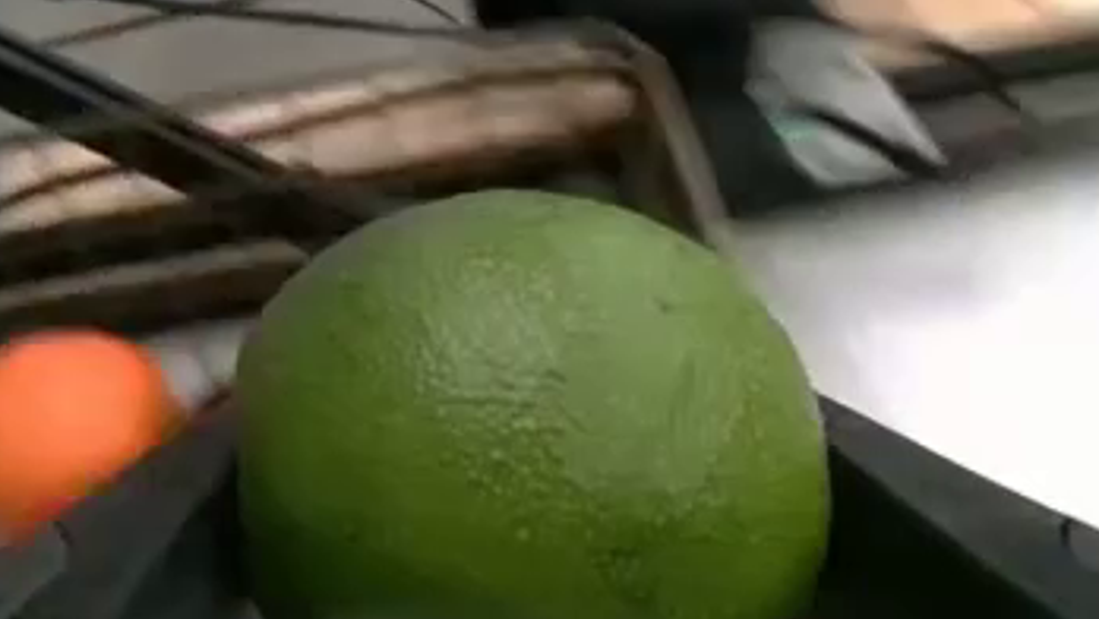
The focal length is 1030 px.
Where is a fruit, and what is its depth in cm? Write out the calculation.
Position in the image: (304, 525)
Edges: (244, 351), (801, 614)
Size in pixels = √((801 − 244)² + (614 − 351)²) = 616 px
Physical size ≈ 5.2 cm
Distance from the camera = focal length × physical size ÷ size in pixels = 1030 × 5.2 ÷ 616 = 8.7 cm
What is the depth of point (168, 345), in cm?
42.6
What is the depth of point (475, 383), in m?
0.079
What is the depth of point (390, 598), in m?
0.079
